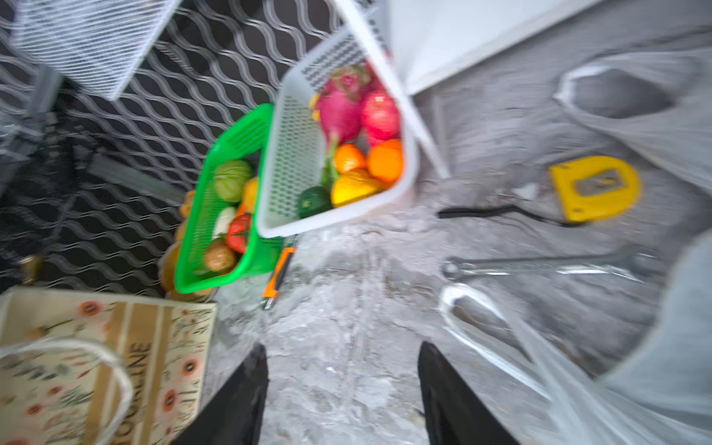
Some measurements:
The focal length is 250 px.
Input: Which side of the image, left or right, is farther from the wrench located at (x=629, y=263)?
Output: left
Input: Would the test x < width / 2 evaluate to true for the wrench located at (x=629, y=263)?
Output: no
